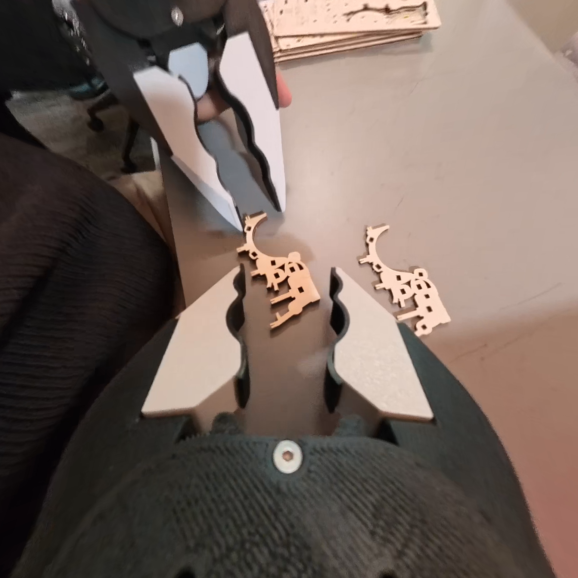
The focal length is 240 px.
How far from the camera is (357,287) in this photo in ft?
0.366

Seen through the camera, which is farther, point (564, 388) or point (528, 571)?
point (564, 388)

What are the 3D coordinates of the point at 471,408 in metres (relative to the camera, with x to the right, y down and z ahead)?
(0.048, 0.031, 0.063)

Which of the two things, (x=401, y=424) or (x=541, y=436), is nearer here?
(x=401, y=424)

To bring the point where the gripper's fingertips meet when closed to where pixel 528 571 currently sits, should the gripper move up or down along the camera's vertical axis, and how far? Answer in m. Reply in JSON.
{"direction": "down", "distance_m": 0.060}

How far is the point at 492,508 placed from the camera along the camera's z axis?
0.046 m

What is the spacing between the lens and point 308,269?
0.567 feet

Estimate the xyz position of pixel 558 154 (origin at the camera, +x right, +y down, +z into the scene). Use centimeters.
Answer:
(22.5, -11.2, 20.2)

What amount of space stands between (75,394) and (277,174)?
209 mm

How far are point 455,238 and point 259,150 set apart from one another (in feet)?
0.514

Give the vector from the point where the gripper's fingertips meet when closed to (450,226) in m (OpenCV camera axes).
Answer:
(0.123, -0.033, 0.033)

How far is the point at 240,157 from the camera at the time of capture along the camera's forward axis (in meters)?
0.216

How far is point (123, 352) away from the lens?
0.646 feet

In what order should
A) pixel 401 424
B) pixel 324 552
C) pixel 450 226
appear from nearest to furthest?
pixel 324 552 < pixel 401 424 < pixel 450 226

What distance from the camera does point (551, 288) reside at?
166 millimetres

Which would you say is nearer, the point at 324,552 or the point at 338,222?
the point at 324,552

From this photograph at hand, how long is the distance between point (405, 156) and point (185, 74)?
176 mm

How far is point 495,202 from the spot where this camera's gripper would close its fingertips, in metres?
0.175

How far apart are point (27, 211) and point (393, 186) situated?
264mm

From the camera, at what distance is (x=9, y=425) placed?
0.467ft

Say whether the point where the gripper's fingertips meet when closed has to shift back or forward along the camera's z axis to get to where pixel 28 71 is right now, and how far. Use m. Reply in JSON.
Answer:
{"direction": "forward", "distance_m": 0.065}

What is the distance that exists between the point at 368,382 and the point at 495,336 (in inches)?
5.62

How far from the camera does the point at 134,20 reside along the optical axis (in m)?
0.122

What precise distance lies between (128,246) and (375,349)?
224 mm

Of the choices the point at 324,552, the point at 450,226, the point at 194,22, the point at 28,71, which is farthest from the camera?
the point at 28,71

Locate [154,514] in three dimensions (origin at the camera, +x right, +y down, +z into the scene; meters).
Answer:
(-0.023, 0.039, 0.042)

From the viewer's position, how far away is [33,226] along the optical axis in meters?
0.157
